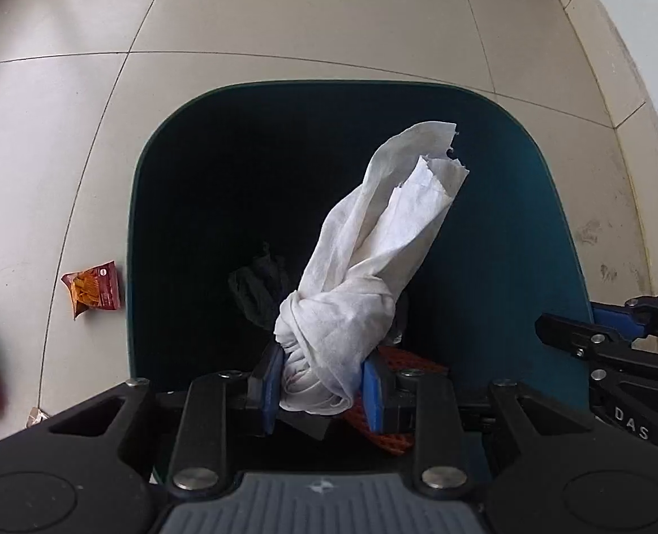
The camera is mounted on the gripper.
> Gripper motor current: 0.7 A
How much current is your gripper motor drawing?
My gripper motor is drawing 0.7 A.
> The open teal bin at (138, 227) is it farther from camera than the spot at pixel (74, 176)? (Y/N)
N.
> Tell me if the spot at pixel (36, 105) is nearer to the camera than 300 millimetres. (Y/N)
N.
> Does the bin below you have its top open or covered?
The top of the bin is open.
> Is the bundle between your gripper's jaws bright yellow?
No, it's white.
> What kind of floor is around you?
The floor is covered in pale tiles.
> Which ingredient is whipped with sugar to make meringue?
Egg whites.
